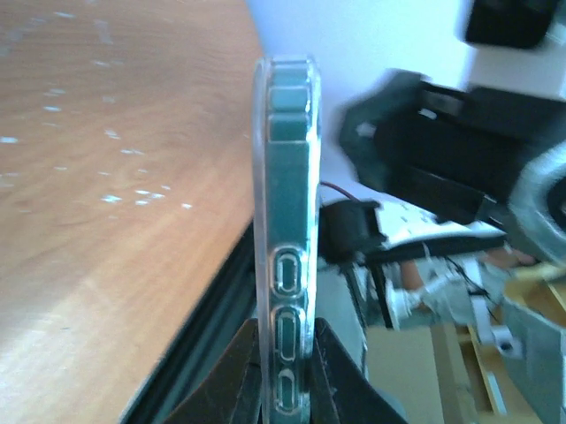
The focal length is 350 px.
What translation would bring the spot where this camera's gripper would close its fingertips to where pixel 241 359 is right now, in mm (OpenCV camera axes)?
(-9, -6, -27)

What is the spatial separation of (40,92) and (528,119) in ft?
0.925

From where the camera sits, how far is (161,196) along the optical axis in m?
0.314

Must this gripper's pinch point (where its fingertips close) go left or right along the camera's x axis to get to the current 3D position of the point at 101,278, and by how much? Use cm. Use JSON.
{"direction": "left", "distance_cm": 12.6}

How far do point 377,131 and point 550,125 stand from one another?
0.253 ft

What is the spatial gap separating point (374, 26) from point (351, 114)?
1.929 feet

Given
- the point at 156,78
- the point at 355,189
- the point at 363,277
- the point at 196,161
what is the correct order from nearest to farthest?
the point at 156,78 < the point at 196,161 < the point at 355,189 < the point at 363,277

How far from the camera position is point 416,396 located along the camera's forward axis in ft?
9.484

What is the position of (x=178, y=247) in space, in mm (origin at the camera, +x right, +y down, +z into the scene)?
(-95, 32, 323)

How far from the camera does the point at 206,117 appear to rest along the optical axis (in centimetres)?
41.8

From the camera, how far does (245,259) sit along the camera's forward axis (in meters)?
0.435

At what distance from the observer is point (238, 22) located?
579 mm

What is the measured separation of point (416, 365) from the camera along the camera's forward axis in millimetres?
3004

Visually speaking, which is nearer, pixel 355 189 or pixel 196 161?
pixel 196 161

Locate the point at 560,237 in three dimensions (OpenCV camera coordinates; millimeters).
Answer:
(115, 10, 141)

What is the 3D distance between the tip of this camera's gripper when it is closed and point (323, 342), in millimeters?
22

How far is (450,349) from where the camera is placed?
313.1 centimetres

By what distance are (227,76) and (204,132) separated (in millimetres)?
138

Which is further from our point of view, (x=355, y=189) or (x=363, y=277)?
(x=363, y=277)

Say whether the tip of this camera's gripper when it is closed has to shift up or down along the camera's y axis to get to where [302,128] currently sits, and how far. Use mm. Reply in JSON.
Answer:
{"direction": "up", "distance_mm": 48}

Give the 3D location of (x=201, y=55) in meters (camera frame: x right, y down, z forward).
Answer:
(-0.100, -0.201, 0.437)

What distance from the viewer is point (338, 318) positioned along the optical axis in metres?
0.786

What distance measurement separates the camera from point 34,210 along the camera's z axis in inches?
8.08

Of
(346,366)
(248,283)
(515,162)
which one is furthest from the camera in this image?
(248,283)

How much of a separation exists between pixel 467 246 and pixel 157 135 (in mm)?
681

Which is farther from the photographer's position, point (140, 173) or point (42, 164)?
point (140, 173)

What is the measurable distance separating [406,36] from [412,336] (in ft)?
9.913
